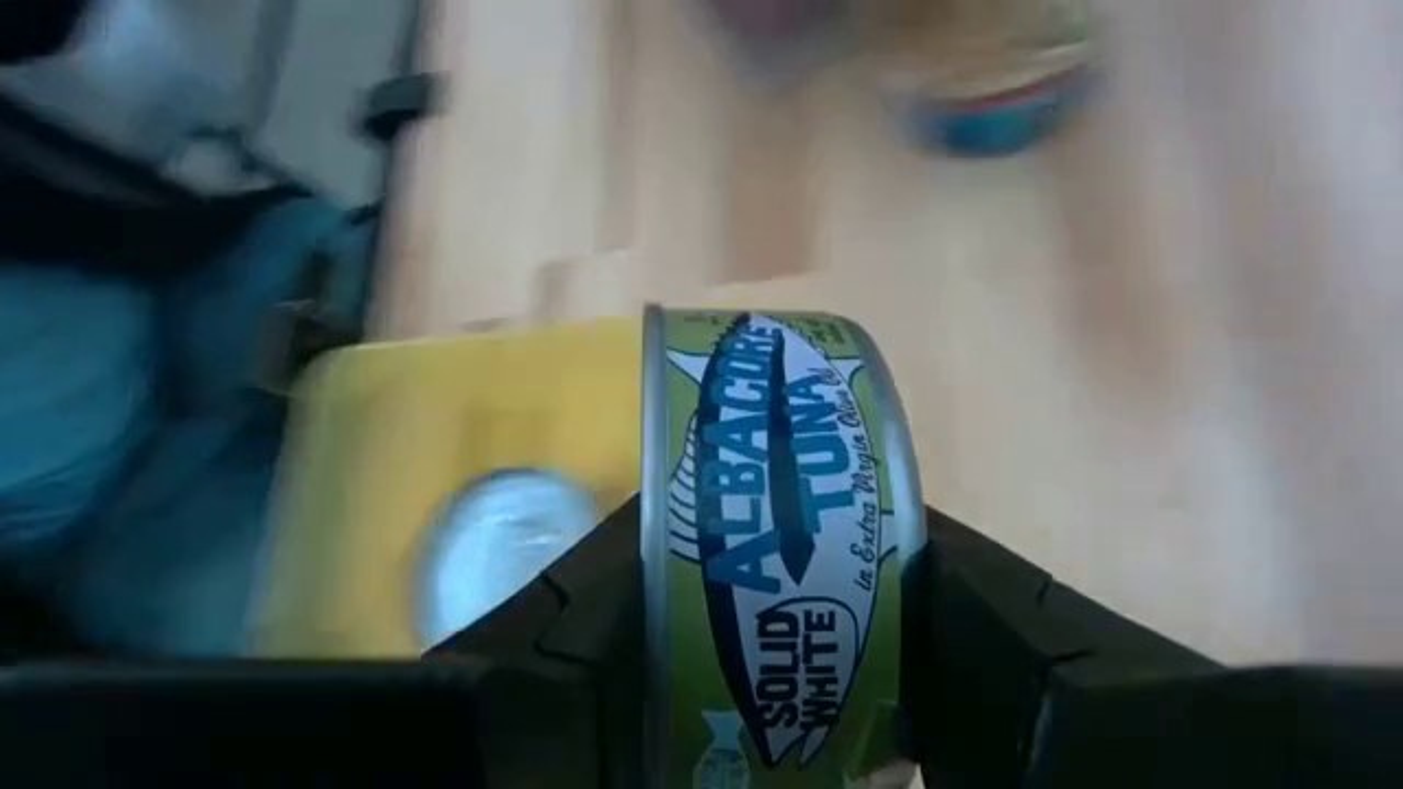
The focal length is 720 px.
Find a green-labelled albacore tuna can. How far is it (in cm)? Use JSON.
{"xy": [781, 483], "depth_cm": 8.3}
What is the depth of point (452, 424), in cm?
32.8
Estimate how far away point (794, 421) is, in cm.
8.8
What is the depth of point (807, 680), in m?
0.08
